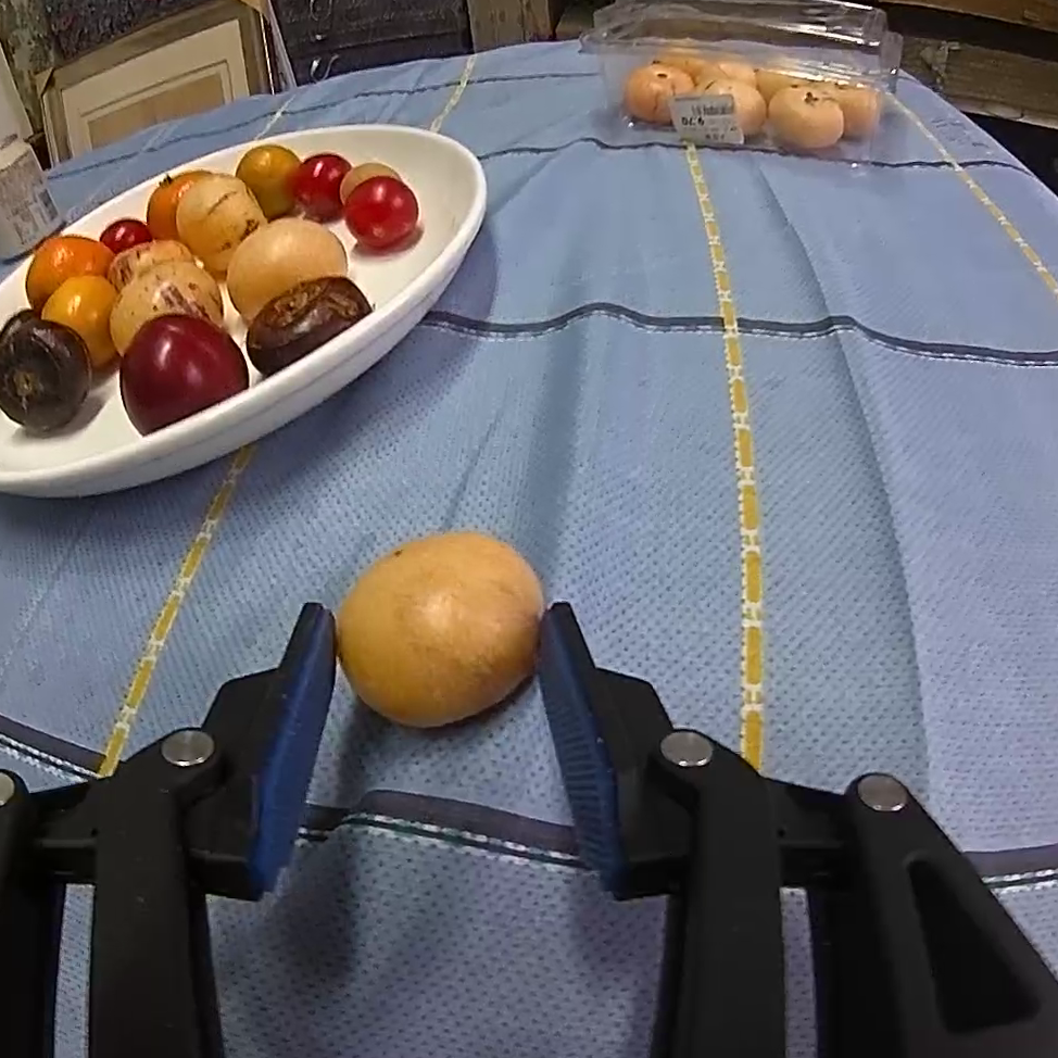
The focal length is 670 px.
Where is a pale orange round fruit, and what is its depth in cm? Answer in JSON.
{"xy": [438, 629], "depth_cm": 11.0}
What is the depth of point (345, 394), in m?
0.220
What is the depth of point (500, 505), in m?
0.175
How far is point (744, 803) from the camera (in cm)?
6.5
